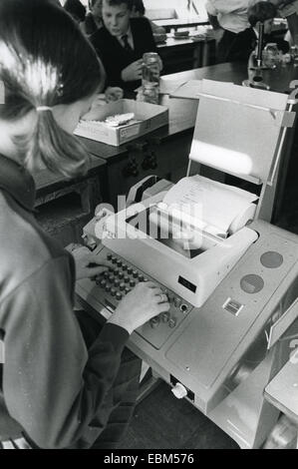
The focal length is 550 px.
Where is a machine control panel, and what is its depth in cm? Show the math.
Position in the image: (124, 285)
Edges: (95, 252), (175, 327)
Size in pixels = sqrt((175 - 95)^2 + (327 - 252)^2) = 110 px
True size ≈ 25.4 cm
Depth = focal length * true size / size in pixels = 550 * 25.4 / 110 = 127.0 cm
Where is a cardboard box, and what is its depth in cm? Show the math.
Position in the image: (128, 131)
Edges: (75, 132), (167, 113)
Size in pixels = sqrt((167 - 75)^2 + (132 - 113)^2) = 94 px
True size ≈ 29.6 cm
Depth = focal length * true size / size in pixels = 550 * 29.6 / 94 = 173.2 cm
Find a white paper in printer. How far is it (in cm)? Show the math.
Position in the image: (212, 205)
Edges: (166, 193), (253, 216)
Size in pixels = sqrt((253 - 166)^2 + (216 - 193)^2) = 90 px
True size ≈ 21.2 cm
Depth = focal length * true size / size in pixels = 550 * 21.2 / 90 = 129.6 cm
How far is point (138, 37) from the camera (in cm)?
246.7
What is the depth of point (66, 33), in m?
0.928
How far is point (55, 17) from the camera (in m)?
0.926
